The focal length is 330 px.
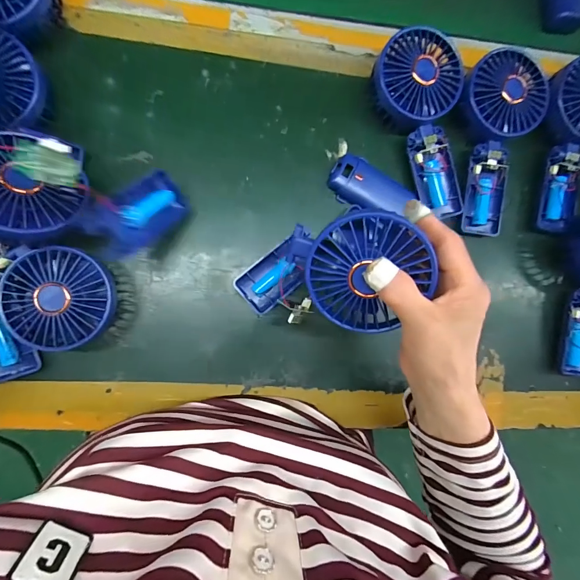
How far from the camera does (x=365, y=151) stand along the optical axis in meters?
0.361

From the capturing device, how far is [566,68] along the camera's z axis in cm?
35.5

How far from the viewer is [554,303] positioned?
384 mm

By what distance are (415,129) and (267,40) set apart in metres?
0.179

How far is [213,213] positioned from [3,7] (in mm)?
234

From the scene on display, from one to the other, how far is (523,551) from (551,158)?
385mm

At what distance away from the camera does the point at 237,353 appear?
33.6cm

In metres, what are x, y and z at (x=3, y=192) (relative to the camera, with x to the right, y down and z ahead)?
(-0.211, -0.072, 0.245)

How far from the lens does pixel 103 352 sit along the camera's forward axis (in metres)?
0.320

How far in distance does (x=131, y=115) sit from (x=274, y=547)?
1.223 ft

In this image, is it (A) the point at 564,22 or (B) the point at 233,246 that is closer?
(B) the point at 233,246

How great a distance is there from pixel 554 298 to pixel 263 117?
1.262 ft

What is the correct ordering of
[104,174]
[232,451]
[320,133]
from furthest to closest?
[320,133] → [104,174] → [232,451]

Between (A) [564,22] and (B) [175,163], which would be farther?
(A) [564,22]

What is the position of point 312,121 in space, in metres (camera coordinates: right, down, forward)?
(0.024, -0.178, 0.354)

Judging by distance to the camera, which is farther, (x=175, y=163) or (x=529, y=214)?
(x=529, y=214)

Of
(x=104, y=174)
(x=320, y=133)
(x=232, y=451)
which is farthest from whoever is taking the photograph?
(x=320, y=133)

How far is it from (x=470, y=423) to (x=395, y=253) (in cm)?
12.8

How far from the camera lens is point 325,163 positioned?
0.353m

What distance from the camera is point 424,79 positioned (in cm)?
32.3

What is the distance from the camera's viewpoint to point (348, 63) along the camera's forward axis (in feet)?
1.172

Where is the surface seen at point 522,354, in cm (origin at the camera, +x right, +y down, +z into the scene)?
(27.1, 7.5, 38.9)

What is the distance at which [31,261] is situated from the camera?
273mm
